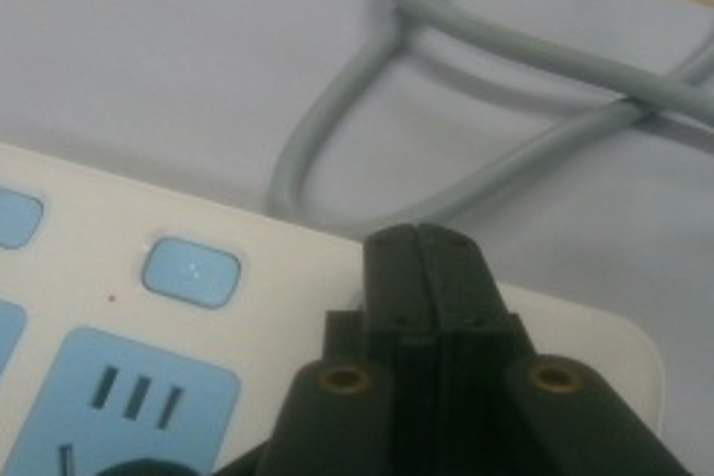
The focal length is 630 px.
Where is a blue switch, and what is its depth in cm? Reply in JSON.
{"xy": [193, 271], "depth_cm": 12.2}
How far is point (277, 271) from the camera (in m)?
0.12
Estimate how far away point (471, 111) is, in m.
0.17
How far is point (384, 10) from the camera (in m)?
0.19
